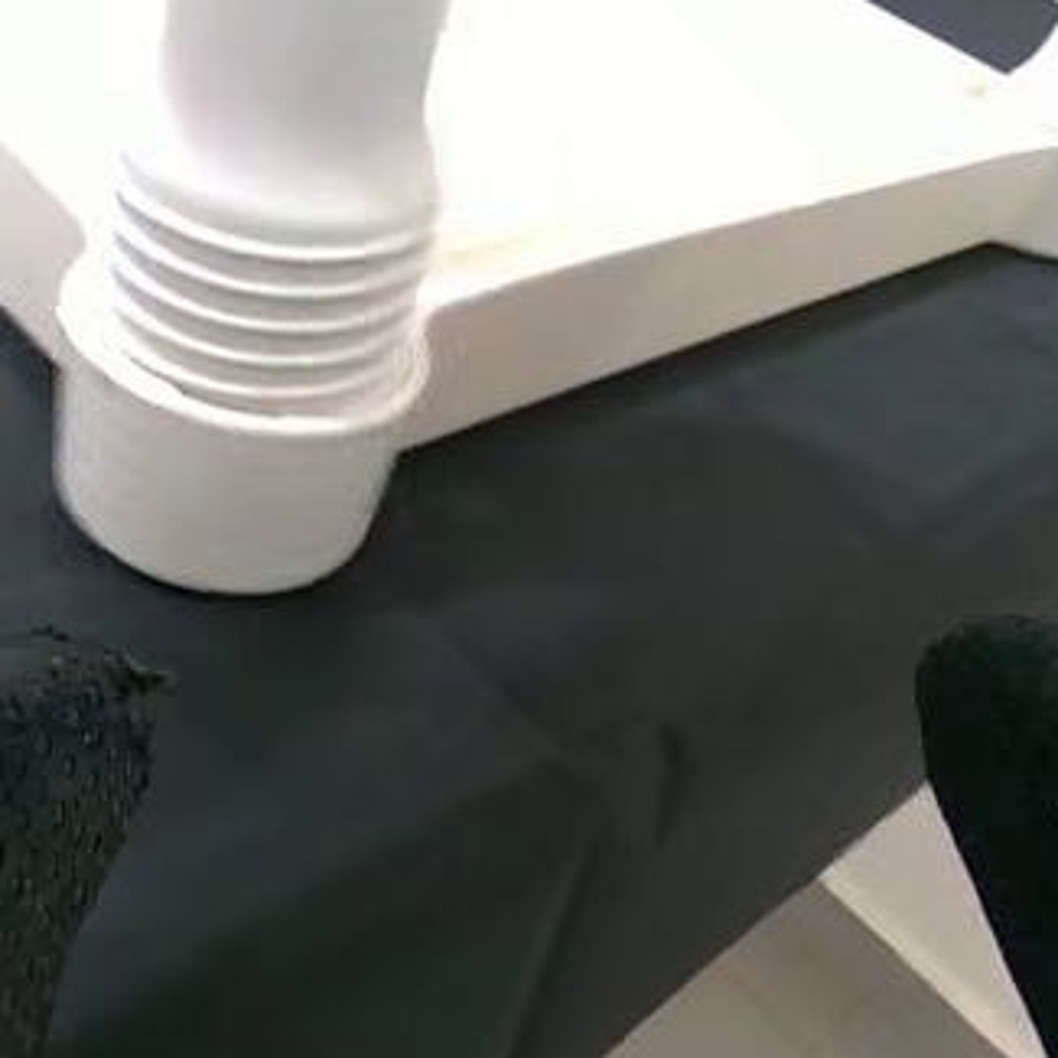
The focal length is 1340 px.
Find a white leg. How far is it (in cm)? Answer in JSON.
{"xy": [245, 353], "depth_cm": 19.5}
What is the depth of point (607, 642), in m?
0.250
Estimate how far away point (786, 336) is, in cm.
36.3
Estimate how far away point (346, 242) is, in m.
0.187
